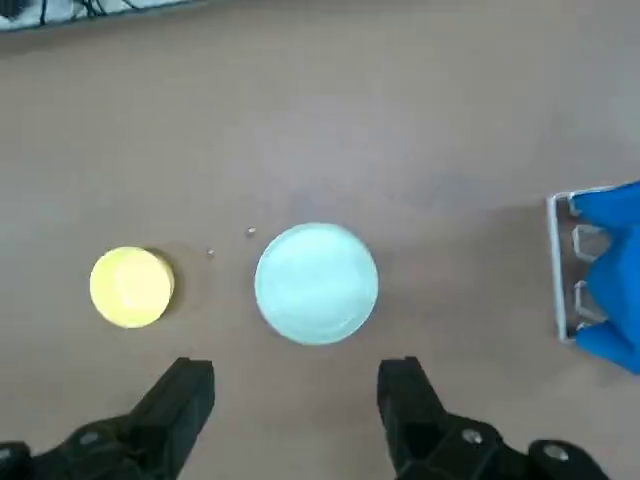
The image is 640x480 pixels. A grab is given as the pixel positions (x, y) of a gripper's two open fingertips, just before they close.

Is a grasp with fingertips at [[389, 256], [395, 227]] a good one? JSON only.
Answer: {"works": false, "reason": "misses"}

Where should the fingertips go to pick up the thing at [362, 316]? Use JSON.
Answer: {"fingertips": [[358, 290], [382, 294]]}

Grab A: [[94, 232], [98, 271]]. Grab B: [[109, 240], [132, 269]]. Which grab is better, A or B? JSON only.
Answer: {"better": "B", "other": "finger_hits_object"}

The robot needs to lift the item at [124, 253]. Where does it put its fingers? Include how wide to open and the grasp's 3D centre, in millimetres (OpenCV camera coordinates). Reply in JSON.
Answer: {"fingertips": [[145, 297], [158, 324]], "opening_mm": 46, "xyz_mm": [-262, 103, 591]}

